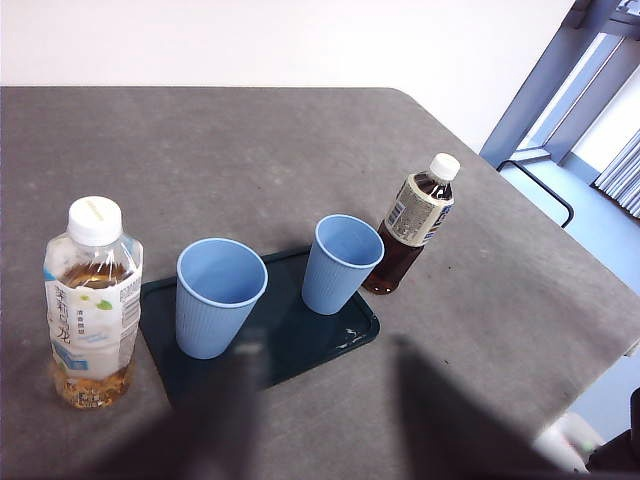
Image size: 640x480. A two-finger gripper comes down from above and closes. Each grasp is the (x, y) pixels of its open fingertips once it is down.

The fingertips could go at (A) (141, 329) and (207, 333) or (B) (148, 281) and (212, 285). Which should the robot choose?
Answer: B

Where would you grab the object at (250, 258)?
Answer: [[165, 284], [249, 328]]

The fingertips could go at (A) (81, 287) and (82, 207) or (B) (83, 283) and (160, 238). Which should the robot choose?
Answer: A

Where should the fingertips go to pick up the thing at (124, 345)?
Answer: [[51, 235], [128, 229]]

